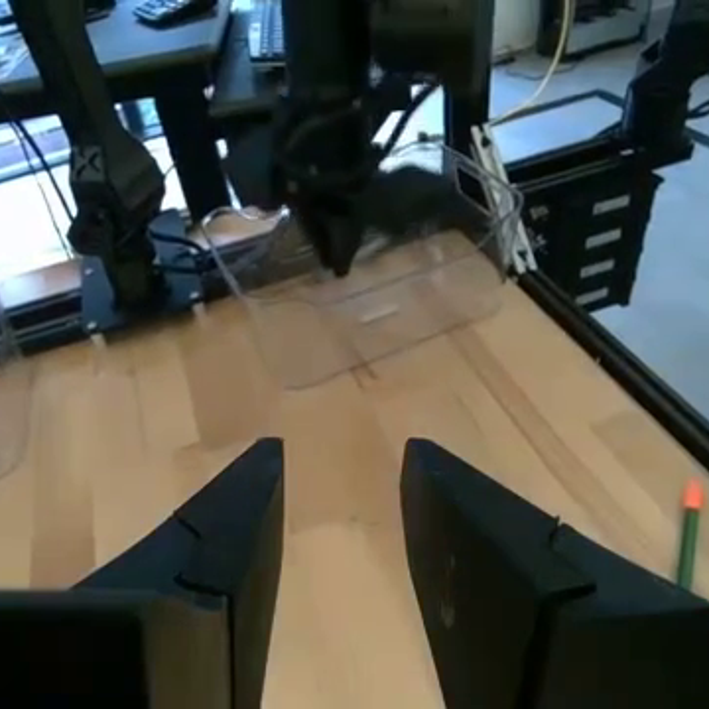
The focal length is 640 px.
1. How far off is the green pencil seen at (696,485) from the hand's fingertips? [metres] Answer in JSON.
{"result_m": 0.415}
